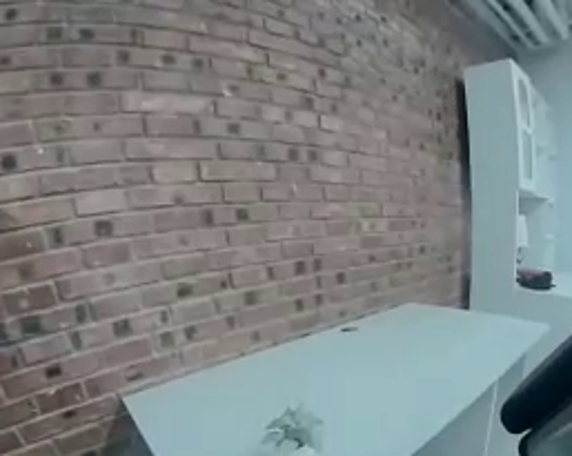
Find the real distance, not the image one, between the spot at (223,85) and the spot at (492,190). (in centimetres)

133.3 cm

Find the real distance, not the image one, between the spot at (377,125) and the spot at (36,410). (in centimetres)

140.7 cm

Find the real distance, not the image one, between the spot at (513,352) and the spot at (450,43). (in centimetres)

170.2 cm

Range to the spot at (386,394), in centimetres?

61.1 cm

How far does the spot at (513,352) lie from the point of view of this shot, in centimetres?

75.0 cm

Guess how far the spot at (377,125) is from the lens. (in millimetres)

1327 mm

